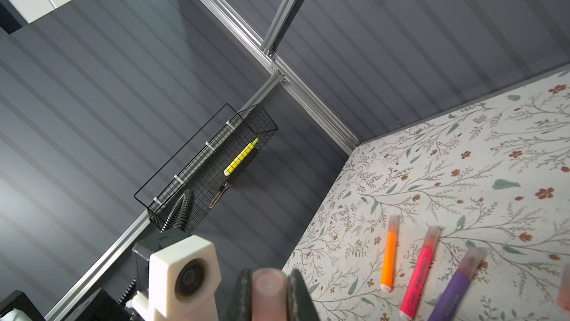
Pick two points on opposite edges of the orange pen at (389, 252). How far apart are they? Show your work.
Actual size ≈ 13.1 cm
Opposite edges: (385, 292), (393, 215)
Apparent size = √((393 - 385)² + (292 - 215)²) = 77 px
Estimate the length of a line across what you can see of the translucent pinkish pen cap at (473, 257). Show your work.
Actual size ≈ 3.9 cm
Opposite edges: (463, 274), (480, 247)
Apparent size = √((480 - 463)² + (274 - 247)²) = 32 px
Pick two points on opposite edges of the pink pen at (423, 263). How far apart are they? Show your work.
Actual size ≈ 14.0 cm
Opposite edges: (404, 320), (436, 226)
Apparent size = √((436 - 404)² + (320 - 226)²) = 99 px
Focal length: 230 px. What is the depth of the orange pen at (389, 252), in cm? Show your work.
Distance = focal length · actual size / apparent size = 230 · 13.1 / 77 = 39.1 cm
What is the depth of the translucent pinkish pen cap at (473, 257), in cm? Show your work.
Distance = focal length · actual size / apparent size = 230 · 3.9 / 32 = 28.0 cm
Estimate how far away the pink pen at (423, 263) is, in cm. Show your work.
Distance = focal length · actual size / apparent size = 230 · 14.0 / 99 = 32.5 cm
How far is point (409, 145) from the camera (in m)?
0.57
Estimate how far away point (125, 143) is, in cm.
63.9
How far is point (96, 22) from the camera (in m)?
0.68
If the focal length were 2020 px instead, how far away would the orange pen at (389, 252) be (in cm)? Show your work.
Distance = focal length · actual size / apparent size = 2020 · 13.1 / 77 = 343.7 cm
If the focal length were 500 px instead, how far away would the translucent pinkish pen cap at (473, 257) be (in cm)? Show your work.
Distance = focal length · actual size / apparent size = 500 · 3.9 / 32 = 60.9 cm
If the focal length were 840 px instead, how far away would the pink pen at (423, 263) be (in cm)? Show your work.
Distance = focal length · actual size / apparent size = 840 · 14.0 / 99 = 118.8 cm
